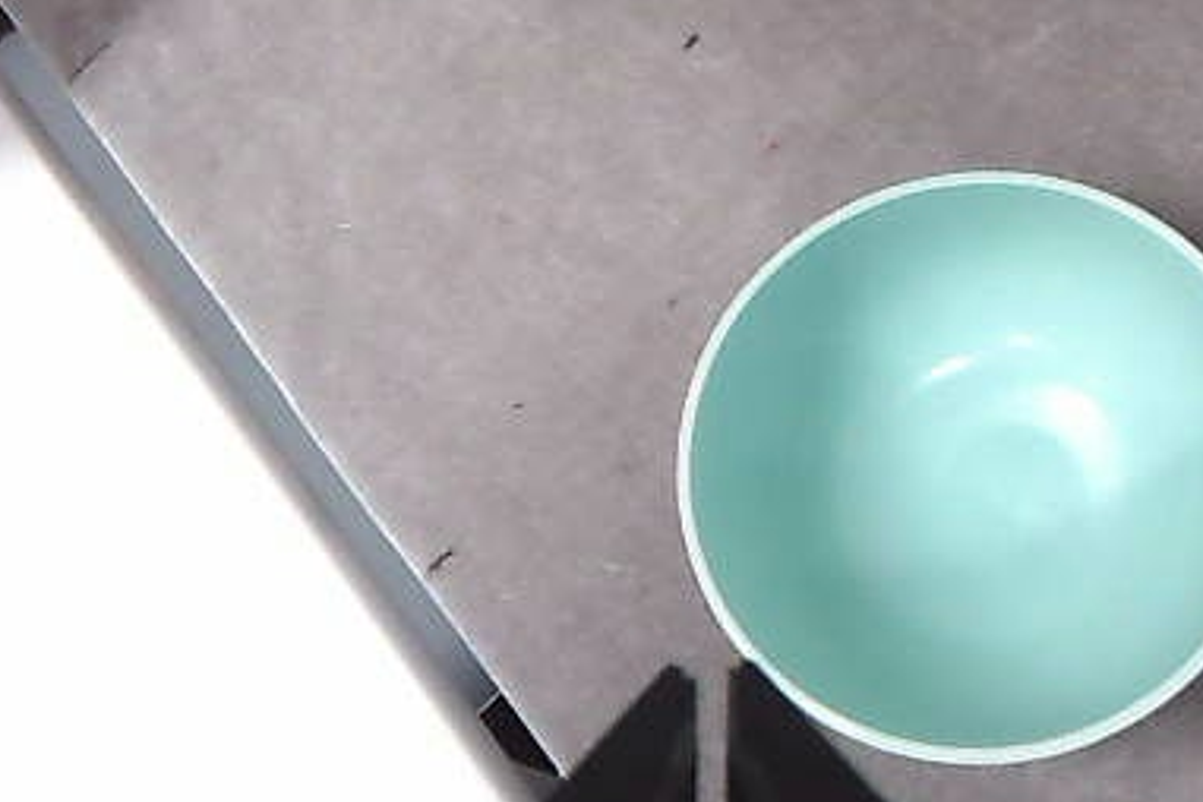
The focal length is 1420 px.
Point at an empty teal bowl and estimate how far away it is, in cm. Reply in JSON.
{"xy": [986, 465], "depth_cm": 32.8}
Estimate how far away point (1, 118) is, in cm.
46.0
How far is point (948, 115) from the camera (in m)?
0.363
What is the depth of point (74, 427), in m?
0.415
